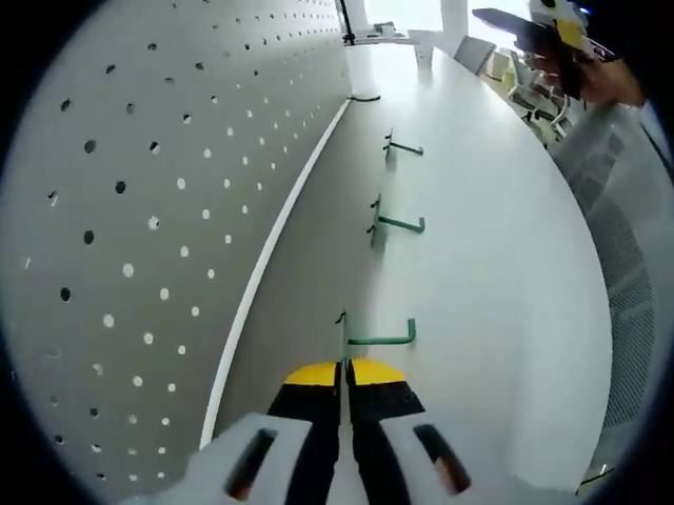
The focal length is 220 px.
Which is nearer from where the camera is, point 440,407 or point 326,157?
point 440,407

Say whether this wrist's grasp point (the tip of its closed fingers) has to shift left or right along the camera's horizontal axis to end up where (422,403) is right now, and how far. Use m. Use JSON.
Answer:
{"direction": "right", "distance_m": 0.053}

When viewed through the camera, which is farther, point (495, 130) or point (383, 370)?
point (495, 130)

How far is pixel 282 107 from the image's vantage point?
0.534 feet

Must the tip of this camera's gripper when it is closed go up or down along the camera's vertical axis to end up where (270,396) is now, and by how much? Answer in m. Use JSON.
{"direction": "down", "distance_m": 0.044}

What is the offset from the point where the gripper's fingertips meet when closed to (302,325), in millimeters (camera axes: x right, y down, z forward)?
(-23, -3, 24)

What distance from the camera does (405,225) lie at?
175 millimetres

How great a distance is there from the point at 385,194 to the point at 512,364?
179 mm

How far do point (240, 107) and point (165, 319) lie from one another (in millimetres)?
140

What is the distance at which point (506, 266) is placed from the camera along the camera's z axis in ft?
0.463

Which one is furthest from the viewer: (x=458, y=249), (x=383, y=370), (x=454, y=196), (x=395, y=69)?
(x=395, y=69)

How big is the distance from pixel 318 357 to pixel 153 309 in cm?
10.4

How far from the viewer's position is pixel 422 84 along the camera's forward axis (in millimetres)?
377

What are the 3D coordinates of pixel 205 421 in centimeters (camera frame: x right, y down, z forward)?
(-9.9, 12.1, 10.7)

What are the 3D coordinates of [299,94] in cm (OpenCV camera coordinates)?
(-4.2, -16.8, 18.2)

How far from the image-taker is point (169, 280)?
91mm

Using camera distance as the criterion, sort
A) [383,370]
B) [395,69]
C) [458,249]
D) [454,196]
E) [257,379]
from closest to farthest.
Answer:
[383,370] → [257,379] → [458,249] → [454,196] → [395,69]

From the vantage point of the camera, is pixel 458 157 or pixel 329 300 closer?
pixel 329 300

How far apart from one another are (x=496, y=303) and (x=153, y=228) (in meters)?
0.214

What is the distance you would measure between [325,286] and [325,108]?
0.243 meters

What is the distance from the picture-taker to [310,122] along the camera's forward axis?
8.66 inches

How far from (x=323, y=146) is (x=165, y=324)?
0.851 ft

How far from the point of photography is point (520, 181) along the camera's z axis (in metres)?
0.183

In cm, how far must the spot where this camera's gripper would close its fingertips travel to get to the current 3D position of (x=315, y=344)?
2.2

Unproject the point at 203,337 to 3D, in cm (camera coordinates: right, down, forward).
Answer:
(-8.7, 5.1, 11.6)

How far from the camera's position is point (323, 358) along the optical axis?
13.4 centimetres

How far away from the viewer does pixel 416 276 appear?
0.153 meters
